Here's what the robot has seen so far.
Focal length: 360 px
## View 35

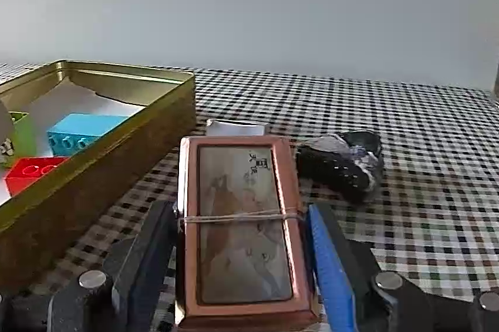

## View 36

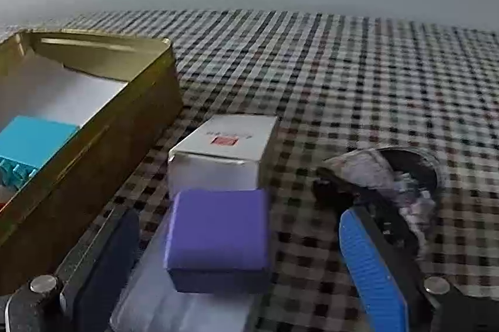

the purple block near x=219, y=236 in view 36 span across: 3.8 cm
